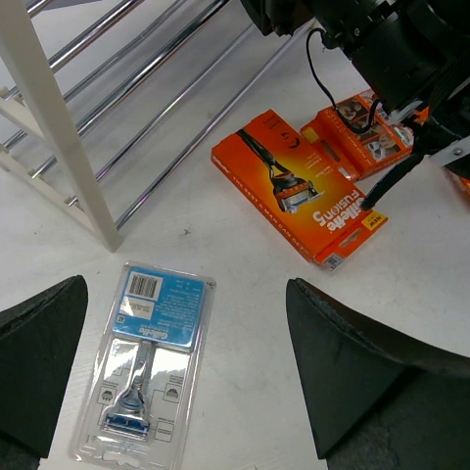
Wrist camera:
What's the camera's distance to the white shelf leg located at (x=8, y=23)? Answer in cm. approx. 16.8 centimetres
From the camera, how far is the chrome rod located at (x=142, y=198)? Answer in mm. approx. 450 millimetres
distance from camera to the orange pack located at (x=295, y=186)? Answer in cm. approx. 43.9 centimetres
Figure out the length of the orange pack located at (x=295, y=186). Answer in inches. approx. 7.6 inches
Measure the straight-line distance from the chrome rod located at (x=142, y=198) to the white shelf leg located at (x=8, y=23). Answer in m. approx. 0.286 metres
